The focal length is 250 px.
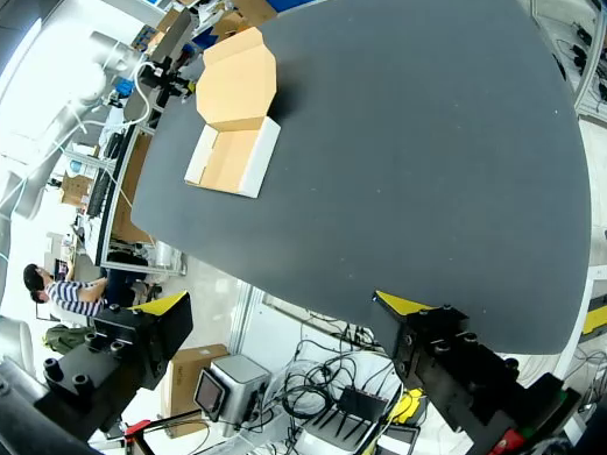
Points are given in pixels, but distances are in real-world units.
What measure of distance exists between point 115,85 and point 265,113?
95.54 inches

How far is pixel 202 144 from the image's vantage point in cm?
50.2

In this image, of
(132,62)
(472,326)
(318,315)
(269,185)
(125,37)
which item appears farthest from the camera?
(125,37)

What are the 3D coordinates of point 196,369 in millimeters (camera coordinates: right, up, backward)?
(-567, -796, -1095)

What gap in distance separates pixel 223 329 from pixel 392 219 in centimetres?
142.5

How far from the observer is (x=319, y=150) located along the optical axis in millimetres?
364

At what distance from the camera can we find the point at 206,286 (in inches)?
60.50

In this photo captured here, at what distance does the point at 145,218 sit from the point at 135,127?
38.71 inches

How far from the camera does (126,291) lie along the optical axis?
154.4 centimetres

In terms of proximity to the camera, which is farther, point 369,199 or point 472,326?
point 369,199

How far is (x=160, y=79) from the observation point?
0.565 m

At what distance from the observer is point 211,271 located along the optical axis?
5.034 feet

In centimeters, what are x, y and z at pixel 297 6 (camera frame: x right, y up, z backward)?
(-0.1, 218.6, -170.1)

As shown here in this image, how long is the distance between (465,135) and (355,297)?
253 millimetres

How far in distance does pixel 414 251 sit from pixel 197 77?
85.6 centimetres

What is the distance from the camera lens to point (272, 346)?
1.113 m

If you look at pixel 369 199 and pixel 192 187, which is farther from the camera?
pixel 192 187

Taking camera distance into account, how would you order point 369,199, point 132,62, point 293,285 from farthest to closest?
point 132,62, point 293,285, point 369,199

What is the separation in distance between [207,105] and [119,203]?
138.0cm

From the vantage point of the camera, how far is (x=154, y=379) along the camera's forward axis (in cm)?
6.4

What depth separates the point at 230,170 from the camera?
465mm

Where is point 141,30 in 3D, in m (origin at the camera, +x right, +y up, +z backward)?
(-2.193, 2.716, -1.992)

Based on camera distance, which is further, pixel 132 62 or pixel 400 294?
pixel 132 62
